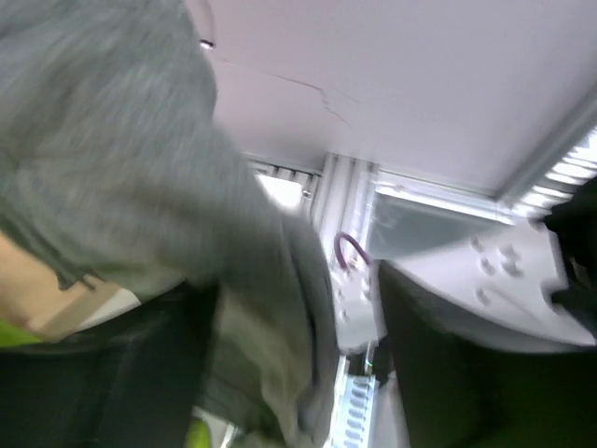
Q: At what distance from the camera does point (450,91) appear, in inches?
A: about 18.0 inches
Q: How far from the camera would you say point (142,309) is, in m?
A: about 0.094 meters
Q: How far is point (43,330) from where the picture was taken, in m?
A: about 0.412 meters
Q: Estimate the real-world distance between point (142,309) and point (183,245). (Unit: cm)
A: about 2.0 centimeters
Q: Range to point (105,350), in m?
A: about 0.063 meters
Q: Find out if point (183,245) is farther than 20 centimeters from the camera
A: no
